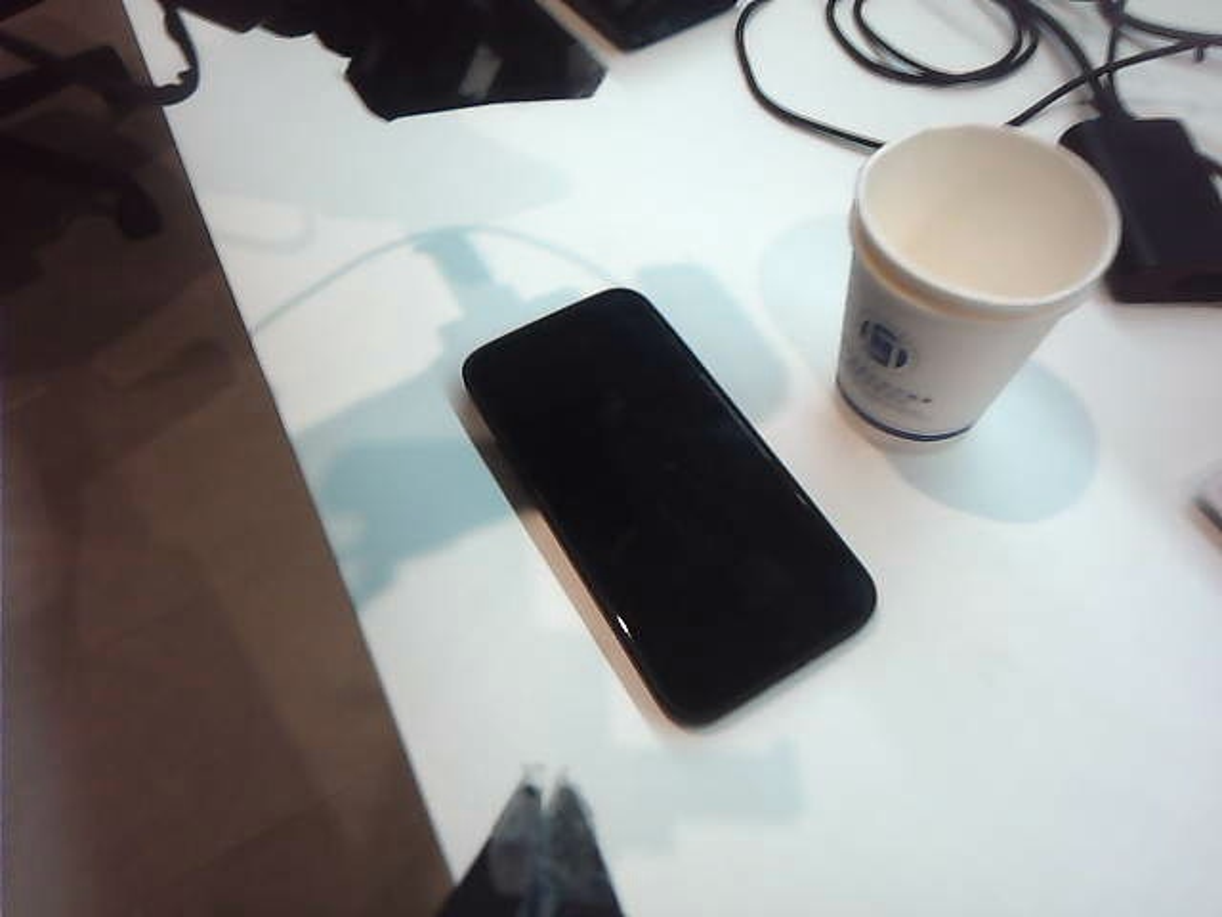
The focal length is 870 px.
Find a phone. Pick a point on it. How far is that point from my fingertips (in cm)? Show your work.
Where the fingertips would meet: at (540, 793), depth: about 9.6 cm
Phone: at (665, 497), depth: about 30.0 cm
Forward = object depth - fingertip depth = 30.0 - 9.6 = 20.4 cm
Right of the fingertips: about 2.4 cm
Down from the fingertips: about -2.3 cm
Total distance = sqrt(forward^2 + right^2 + down^2) = sqrt(20.4^2 + 2.4^2 + (-2.3)^2) = 20.7 cm
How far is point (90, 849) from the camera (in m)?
0.961
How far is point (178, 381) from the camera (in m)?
1.296
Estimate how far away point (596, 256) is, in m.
0.377
